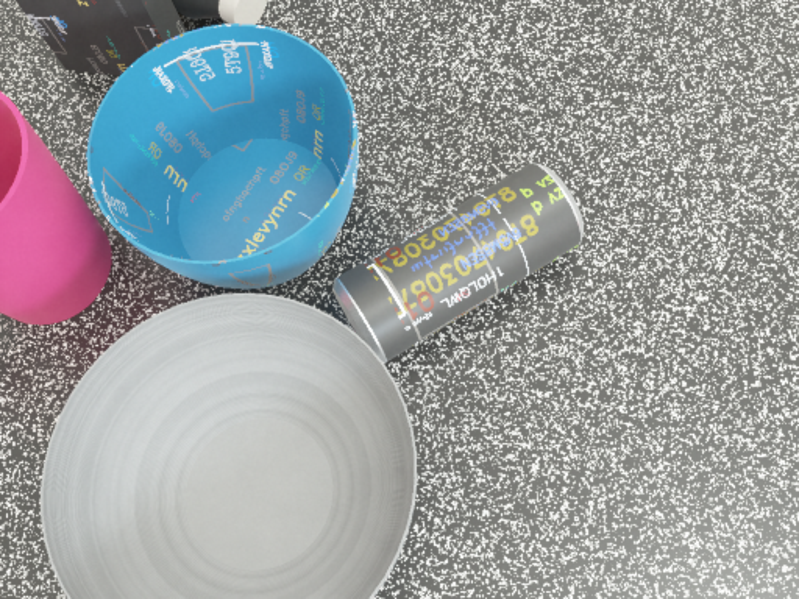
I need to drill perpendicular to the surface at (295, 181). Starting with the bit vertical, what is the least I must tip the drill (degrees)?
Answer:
0°.
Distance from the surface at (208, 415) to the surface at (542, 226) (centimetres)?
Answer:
20.7 cm.
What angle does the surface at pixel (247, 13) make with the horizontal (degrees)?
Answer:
90°.
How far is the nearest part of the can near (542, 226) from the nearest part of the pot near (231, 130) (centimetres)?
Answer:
1.6 cm.
